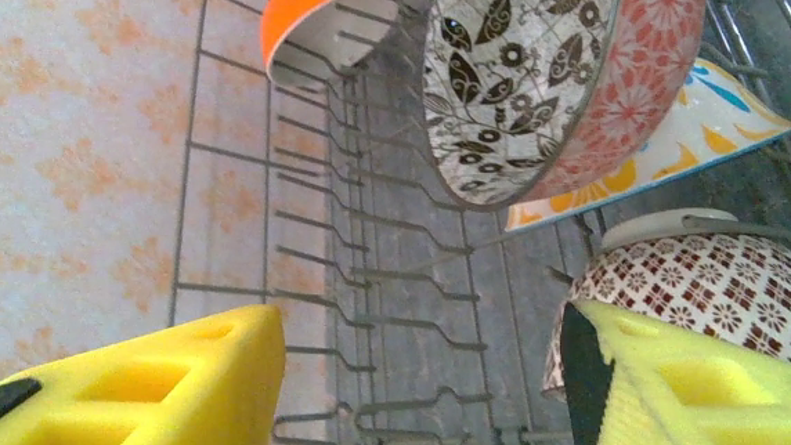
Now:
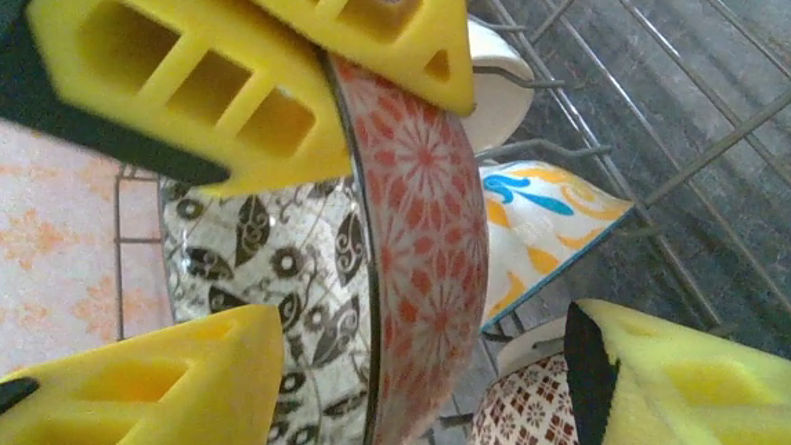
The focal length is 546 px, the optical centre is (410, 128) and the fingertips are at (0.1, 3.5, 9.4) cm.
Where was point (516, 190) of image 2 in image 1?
[696, 75]
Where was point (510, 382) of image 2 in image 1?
[639, 248]
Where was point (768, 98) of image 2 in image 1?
out of view
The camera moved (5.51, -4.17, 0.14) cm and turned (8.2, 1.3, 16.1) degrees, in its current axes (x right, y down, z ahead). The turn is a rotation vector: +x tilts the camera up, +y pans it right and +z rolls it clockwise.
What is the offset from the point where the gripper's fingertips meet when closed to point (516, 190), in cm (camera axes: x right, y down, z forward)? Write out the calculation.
Match in image 1: (696, 75)
Lens distortion: small
Corrected for the turn = (696, 75) rotated by (-8.2, -1.3, -16.1) degrees = (662, 79)
Disparity in x = 662 - 516 = 146 px
Pixels from centre = 662 - 410 = 252 px
Depth = (focal length · move right - pixels from centre · move ahead) / disparity = (546 · 5.51 - 252 · 0.14) / 146 = (3008.46 - 35.28) / 146 = 2973.18 / 146 = 20.4 cm
Right of the camera = (x - centre x) · depth / focal length = (516 - 410) · 20.4 / 546 = 4.0 cm
Down from the camera = (y - centre y) · depth / focal length = (190 - 128) · 20.4 / 546 = 2.3 cm
From the fingertips = (right, down, depth) - fingertips = (4.0, 2.3, 20.4) - (0.1, 3.5, 9.4) = (3.9, -1.2, 11.0) cm
Between the fingers? no
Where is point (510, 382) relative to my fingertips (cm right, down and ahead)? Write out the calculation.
Match in image 1: (639, 248)
Lens distortion: small
Corrected for the turn = (639, 248) rotated by (-8.2, -1.3, -16.1) degrees = (668, 261)
Disparity in x = 668 - 510 = 158 px
Pixels from centre = 668 - 410 = 258 px
Depth = (focal length · move right - pixels from centre · move ahead) / disparity = (546 · 5.51 - 258 · 0.14) / 158 = (3008.46 - 36.12) / 158 = 2972.34 / 158 = 18.8 cm
Right of the camera = (x - centre x) · depth / focal length = (510 - 410) · 18.8 / 546 = 3.4 cm
Down from the camera = (y - centre y) · depth / focal length = (382 - 128) · 18.8 / 546 = 8.7 cm
From the fingertips = (right, down, depth) - fingertips = (3.4, 8.7, 18.8) - (0.1, 3.5, 9.4) = (3.3, 5.2, 9.4) cm
Between the fingers? no
